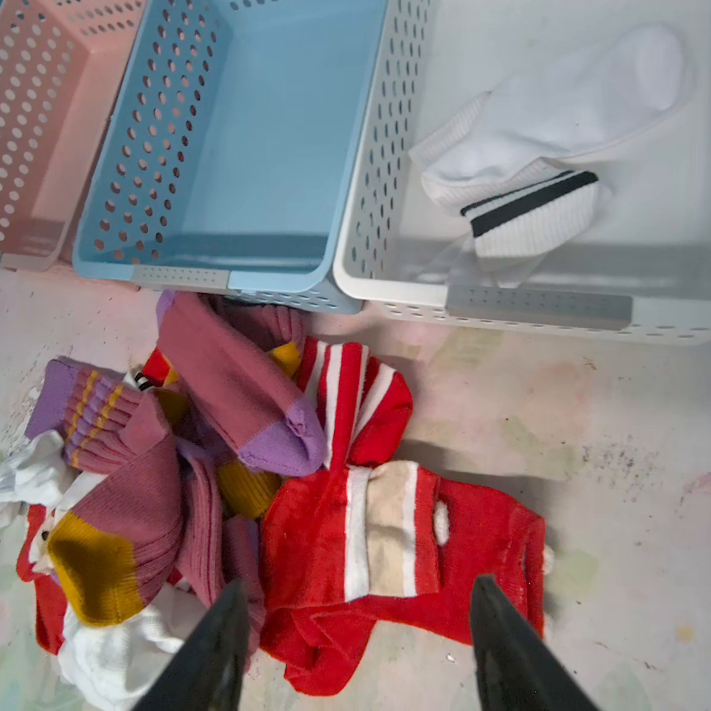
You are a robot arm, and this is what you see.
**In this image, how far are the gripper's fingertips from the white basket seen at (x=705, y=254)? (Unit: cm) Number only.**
28.4

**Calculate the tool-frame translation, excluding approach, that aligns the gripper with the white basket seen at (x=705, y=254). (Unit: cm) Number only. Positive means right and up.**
21.3, 3.4

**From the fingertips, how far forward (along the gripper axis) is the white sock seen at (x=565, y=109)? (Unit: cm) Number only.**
26.5

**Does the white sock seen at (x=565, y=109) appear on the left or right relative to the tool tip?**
right

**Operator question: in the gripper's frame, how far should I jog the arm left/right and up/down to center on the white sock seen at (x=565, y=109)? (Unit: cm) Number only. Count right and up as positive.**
14.9, 11.0

